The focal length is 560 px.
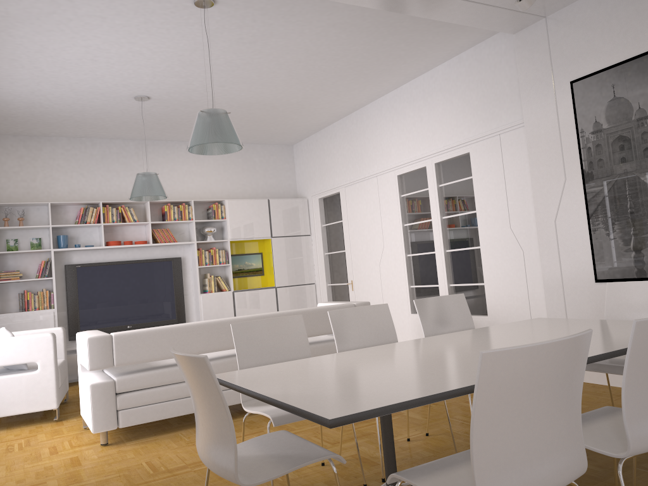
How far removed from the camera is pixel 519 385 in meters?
1.59

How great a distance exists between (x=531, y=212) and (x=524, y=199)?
0.53ft

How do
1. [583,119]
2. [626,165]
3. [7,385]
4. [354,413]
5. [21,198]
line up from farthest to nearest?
[21,198] → [7,385] → [583,119] → [626,165] → [354,413]

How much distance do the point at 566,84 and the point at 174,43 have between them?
366 centimetres

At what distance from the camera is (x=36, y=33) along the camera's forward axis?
4941mm

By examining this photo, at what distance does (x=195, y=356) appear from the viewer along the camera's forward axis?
200 cm

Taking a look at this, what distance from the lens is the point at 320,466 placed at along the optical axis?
3.44 metres

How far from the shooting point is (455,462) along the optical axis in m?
1.96

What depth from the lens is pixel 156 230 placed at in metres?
8.46

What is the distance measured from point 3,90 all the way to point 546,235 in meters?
5.94

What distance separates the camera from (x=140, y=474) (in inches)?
141

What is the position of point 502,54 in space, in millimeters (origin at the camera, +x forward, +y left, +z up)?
(5838, -1854, 1837)

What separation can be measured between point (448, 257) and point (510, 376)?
208 inches

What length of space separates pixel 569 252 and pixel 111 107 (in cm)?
560

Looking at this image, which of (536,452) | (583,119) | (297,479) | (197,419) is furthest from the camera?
(583,119)

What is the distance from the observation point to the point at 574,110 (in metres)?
4.94

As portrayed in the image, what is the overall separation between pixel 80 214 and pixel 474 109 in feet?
18.2

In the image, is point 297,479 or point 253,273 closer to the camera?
point 297,479

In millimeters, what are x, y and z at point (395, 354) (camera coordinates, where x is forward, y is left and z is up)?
(2898, -371, -638)

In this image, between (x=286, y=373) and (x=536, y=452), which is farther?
(x=286, y=373)

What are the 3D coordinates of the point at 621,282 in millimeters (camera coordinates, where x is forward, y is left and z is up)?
(3762, -1996, -344)

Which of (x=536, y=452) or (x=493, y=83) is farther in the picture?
(x=493, y=83)

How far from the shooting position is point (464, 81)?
6332 millimetres
